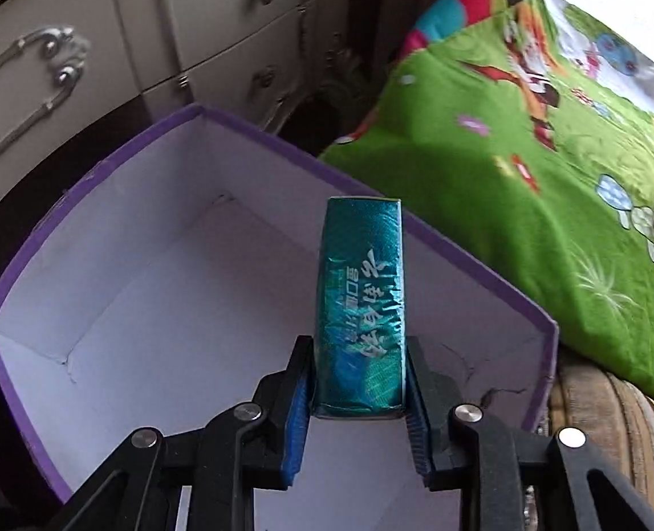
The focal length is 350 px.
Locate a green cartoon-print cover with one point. (549,202)
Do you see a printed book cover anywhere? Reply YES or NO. NO
